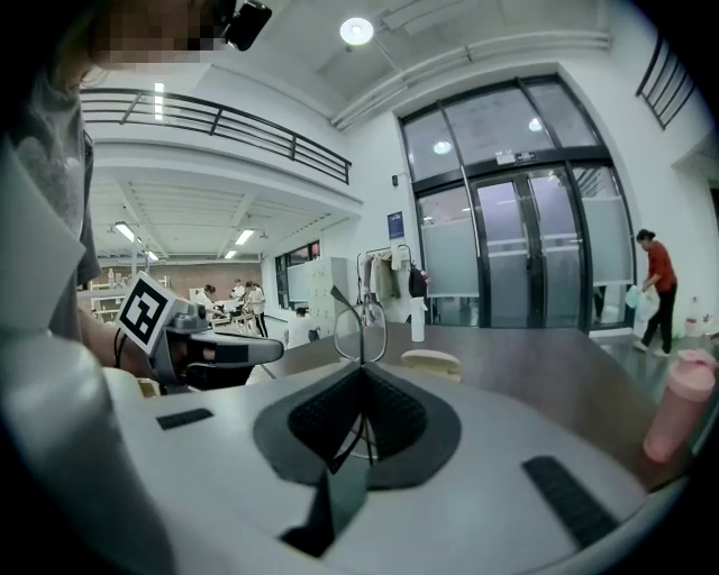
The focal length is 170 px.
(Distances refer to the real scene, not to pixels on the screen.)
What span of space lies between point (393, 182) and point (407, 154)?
0.86 metres

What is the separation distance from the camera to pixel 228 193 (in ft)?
7.16

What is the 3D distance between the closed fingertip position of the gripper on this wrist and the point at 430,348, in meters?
0.63

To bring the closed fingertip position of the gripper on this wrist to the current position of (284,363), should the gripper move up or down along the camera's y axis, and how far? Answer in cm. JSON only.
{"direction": "down", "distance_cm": 25.7}

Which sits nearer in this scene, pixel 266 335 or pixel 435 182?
pixel 435 182

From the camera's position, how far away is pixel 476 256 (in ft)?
7.34

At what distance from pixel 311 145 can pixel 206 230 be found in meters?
3.31

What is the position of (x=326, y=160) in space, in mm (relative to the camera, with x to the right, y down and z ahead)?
(-711, -2504, 3004)

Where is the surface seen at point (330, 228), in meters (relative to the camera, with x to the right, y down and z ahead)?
(-0.733, -1.295, 3.976)

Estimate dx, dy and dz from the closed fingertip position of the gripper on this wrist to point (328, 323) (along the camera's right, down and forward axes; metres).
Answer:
(-0.683, 0.851, 3.403)

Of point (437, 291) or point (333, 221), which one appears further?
point (333, 221)

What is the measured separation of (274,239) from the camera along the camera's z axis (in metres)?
5.19

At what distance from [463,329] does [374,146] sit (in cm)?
375.6

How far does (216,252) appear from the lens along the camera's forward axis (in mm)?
4977

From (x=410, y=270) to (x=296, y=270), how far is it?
14.569ft

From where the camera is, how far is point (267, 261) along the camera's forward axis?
6206 mm

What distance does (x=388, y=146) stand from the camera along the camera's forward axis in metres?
2.76

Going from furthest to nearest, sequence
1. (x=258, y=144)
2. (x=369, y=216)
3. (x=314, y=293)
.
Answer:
(x=314, y=293), (x=369, y=216), (x=258, y=144)

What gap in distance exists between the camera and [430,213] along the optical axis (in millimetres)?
2711

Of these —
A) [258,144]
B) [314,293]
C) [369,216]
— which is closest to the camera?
[258,144]

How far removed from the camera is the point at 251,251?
5.73 metres

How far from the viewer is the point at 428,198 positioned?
8.858ft

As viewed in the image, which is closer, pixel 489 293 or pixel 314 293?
pixel 489 293

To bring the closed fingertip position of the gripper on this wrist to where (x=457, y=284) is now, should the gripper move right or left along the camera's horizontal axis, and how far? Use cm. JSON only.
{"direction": "right", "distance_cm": 156.9}

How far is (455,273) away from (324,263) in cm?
251.6

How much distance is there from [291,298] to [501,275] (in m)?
6.12

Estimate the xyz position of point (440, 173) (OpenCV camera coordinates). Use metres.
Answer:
(1.349, -1.828, 2.415)
